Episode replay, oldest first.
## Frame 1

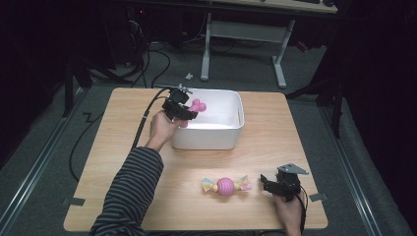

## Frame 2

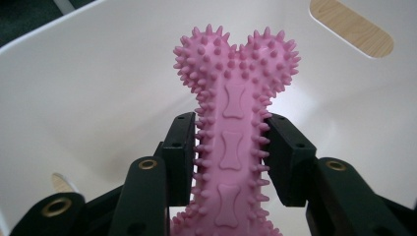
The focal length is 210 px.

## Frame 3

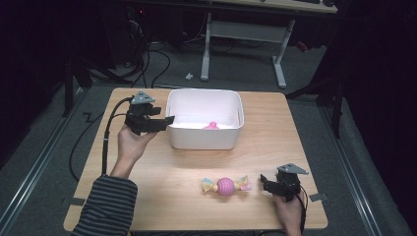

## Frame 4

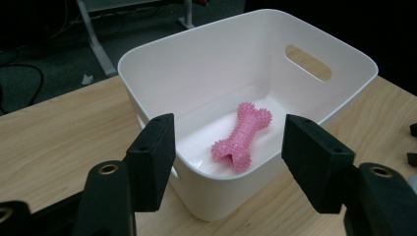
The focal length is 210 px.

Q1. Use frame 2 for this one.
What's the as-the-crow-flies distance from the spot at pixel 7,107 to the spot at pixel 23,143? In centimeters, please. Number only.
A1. 1.9

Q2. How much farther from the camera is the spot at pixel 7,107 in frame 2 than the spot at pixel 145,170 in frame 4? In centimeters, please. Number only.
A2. 3.5

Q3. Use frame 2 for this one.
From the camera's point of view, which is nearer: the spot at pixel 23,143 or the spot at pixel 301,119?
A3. spot at pixel 23,143

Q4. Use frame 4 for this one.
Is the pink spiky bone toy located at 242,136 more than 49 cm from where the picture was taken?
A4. No

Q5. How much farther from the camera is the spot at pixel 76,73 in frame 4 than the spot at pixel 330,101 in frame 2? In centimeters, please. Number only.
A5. 115.5

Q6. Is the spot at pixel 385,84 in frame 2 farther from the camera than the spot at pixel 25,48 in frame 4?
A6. No

